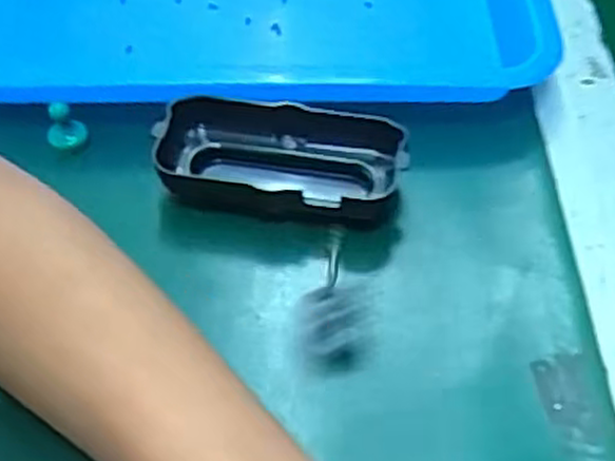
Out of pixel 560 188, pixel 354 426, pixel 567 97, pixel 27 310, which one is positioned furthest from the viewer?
pixel 567 97

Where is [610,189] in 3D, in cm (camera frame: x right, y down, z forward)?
(14.6, -1.9, 37.1)

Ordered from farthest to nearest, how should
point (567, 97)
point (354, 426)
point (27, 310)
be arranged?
1. point (567, 97)
2. point (354, 426)
3. point (27, 310)

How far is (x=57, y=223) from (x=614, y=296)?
8.97 inches

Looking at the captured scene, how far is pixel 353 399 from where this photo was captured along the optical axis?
297 mm

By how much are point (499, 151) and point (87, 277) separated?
215 mm

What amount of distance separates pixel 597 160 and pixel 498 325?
12.1 cm

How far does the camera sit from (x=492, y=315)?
1.049 ft

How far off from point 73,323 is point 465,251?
0.580 ft

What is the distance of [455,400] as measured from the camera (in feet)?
0.97

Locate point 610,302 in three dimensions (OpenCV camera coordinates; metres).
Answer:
(0.131, 0.031, 0.328)

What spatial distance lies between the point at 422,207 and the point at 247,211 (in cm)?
8.1

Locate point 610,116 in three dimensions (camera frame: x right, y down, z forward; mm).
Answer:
(158, -59, 403)

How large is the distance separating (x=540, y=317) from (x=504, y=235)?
0.05 m

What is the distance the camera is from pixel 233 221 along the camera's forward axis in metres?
0.36

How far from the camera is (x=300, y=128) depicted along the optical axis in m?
0.37

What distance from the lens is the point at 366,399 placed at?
0.30m

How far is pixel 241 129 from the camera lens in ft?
1.24

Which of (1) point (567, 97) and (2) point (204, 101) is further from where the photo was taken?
(1) point (567, 97)

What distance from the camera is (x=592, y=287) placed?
33.6 cm

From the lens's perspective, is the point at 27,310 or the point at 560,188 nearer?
the point at 27,310

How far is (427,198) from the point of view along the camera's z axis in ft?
1.21

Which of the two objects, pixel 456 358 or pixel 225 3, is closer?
pixel 456 358
